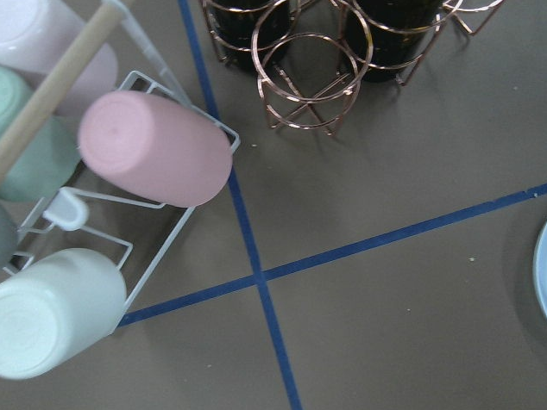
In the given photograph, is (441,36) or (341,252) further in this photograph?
(441,36)

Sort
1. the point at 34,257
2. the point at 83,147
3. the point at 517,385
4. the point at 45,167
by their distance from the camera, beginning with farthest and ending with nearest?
1. the point at 34,257
2. the point at 517,385
3. the point at 45,167
4. the point at 83,147

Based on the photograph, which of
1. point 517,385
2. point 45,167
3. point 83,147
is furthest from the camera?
point 517,385

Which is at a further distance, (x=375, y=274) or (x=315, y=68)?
(x=315, y=68)

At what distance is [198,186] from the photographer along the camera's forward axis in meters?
0.278

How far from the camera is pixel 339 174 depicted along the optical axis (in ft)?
1.302

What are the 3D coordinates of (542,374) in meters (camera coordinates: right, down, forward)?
(0.246, 0.155, 0.364)

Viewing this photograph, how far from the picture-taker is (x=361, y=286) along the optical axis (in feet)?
1.242

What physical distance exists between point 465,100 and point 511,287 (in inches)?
7.40

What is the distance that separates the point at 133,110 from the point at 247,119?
186mm

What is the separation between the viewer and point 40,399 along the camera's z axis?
376 mm

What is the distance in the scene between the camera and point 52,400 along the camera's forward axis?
0.375 meters

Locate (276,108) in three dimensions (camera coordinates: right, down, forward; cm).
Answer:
(0.3, -9.8, 40.7)

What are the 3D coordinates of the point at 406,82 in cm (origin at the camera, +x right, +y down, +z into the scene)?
(13.4, -12.4, 40.5)

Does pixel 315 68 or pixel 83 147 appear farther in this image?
pixel 315 68

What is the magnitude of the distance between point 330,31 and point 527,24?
0.204 meters

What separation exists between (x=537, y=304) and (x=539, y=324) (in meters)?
0.018

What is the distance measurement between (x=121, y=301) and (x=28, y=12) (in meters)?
0.198

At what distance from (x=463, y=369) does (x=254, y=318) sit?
0.197m

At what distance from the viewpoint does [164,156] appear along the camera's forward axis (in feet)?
0.795

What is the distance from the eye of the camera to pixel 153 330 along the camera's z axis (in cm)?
38.0

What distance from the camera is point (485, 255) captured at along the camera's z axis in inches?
15.00

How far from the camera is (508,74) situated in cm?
40.7
